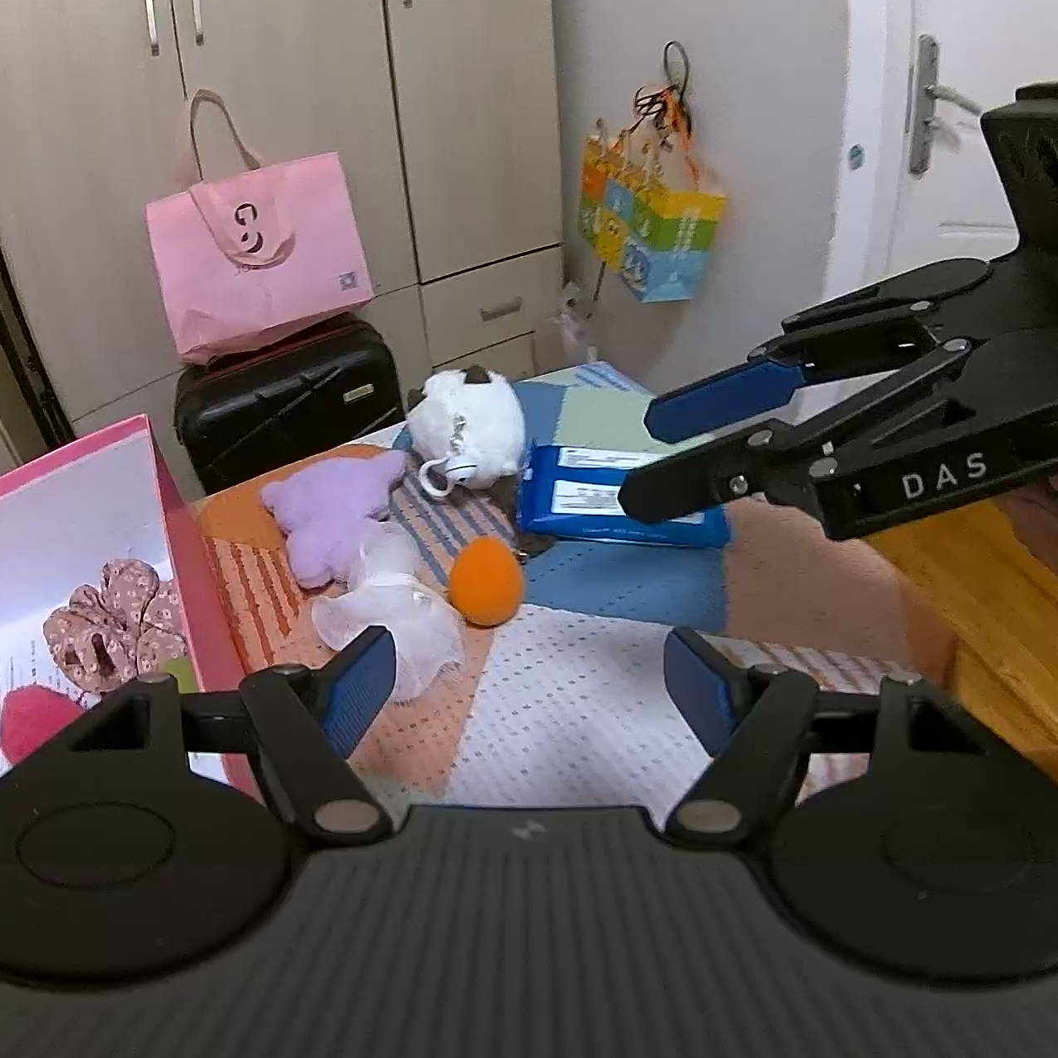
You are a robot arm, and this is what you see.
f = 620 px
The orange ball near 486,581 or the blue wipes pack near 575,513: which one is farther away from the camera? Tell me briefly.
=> It would be the blue wipes pack.
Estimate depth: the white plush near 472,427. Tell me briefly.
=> I'd say 38.3 centimetres.
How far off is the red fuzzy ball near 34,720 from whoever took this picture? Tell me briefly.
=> Estimated at 23.2 centimetres.
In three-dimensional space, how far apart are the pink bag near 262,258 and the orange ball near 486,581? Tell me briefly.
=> 73.0 centimetres
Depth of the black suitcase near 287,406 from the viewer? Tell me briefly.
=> It's roughly 85.1 centimetres from the lens.
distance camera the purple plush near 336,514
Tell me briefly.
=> 36.3 centimetres from the camera.
